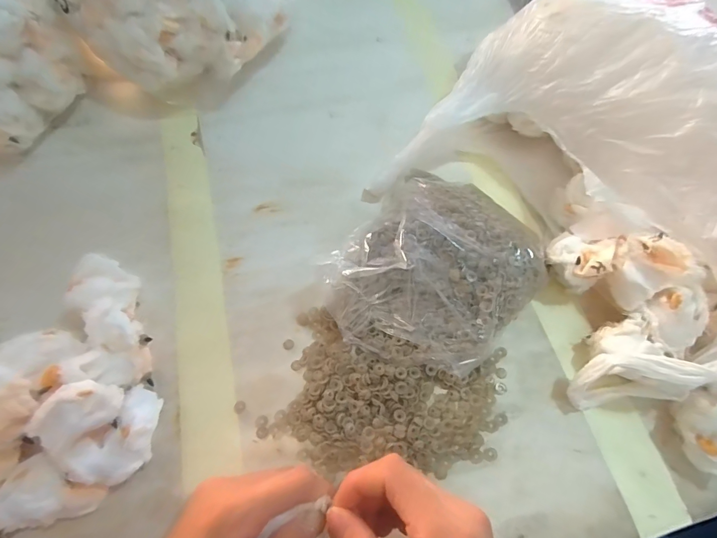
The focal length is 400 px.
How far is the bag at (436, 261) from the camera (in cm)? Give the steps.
Opposite edges: (480, 189), (361, 348)
Real size ≈ 17.0 cm
Apparent size = √((480 − 361)² + (348 − 189)²) = 199 px
Distance from the camera = focal length × real size / apparent size = 400 × 17.0 / 199 = 34.2 cm
